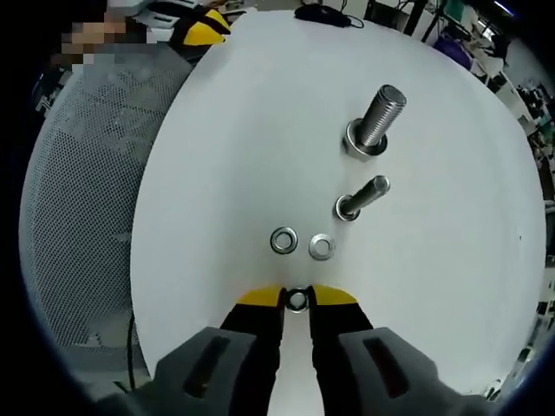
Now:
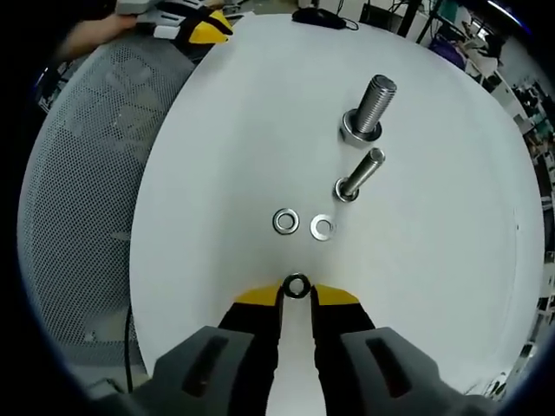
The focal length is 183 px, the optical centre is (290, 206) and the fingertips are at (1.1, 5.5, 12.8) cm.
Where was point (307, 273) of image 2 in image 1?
[307, 286]
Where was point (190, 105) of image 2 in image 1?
[188, 107]
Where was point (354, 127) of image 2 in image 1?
[358, 140]
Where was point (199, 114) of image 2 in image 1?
[197, 120]
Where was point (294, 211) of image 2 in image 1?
[292, 229]
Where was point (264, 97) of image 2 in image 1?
[263, 103]
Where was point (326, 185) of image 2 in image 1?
[326, 202]
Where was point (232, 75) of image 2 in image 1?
[231, 77]
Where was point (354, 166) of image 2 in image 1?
[356, 187]
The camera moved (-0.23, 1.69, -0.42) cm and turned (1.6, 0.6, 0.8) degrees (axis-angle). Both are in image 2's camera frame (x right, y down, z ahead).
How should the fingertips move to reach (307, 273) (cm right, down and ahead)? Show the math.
Same point in image 1: (307, 286)
Lens distortion: too large to triangulate
Estimated depth ≈ 12.7 cm
Right of the camera ≈ 1.3 cm
Down from the camera ≈ 4.9 cm
Offset = (right, down, depth) - fingertips = (1.3, 4.9, 12.7) - (1.1, 5.5, 12.8) = (0.2, -0.6, -0.1) cm
If I closed now, would that point be between the fingertips? yes
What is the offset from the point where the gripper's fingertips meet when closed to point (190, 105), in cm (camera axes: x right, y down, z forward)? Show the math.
Same point in image 1: (188, 107)
Lens distortion: too large to triangulate
Estimated depth ≈ 16.6 cm
Right of the camera ≈ -11.6 cm
Down from the camera ≈ -11.8 cm
Offset = (right, down, depth) - fingertips = (-11.6, -11.8, 16.6) - (1.1, 5.5, 12.8) = (-12.7, -17.3, 3.8) cm
If I closed now, would that point be between the fingertips? no
